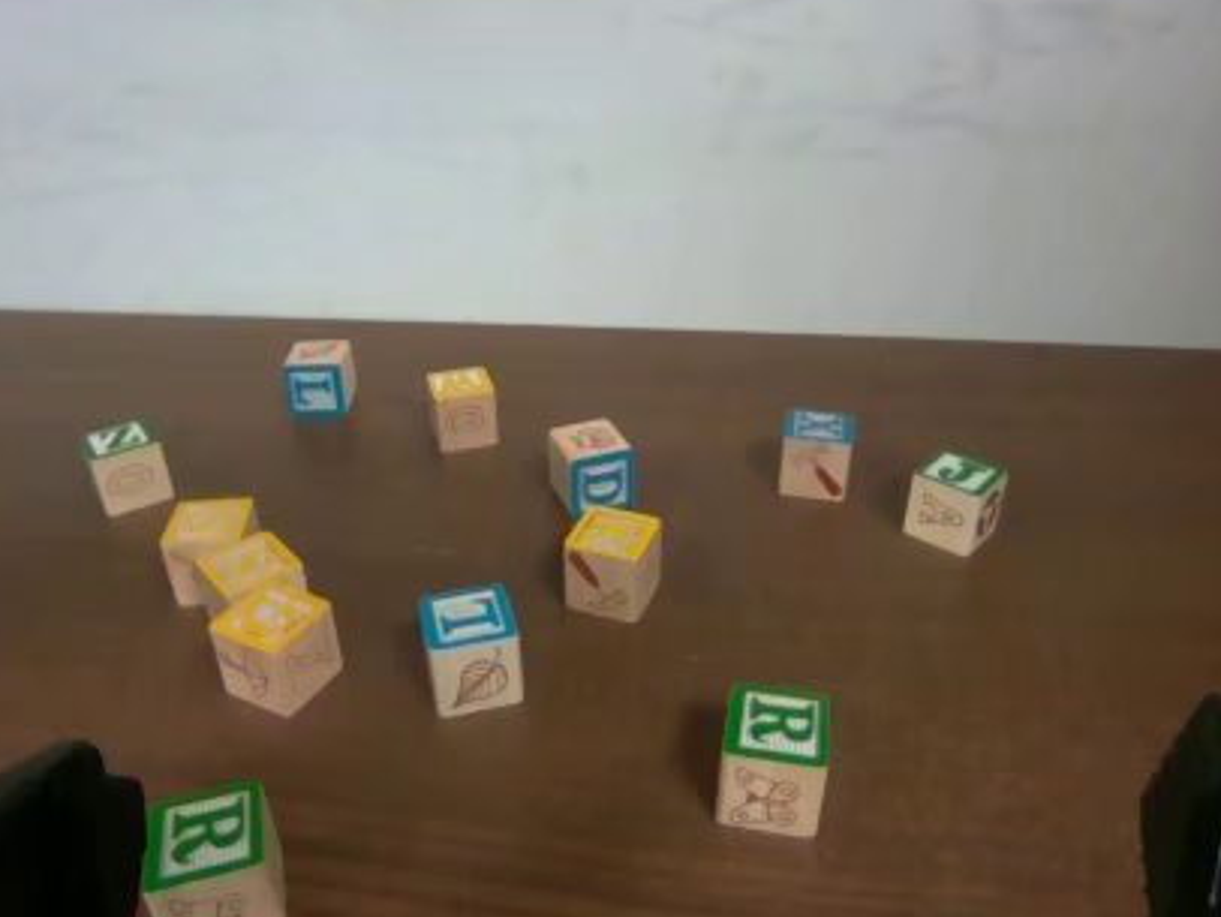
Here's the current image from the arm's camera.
Would a ruler show the small cube located at (957, 482) as wider than 1.8 cm?
(A) No (B) Yes
B
Is the block located at (771, 738) small enough across to fit a 1.9 cm opening?
(A) Yes (B) No
B
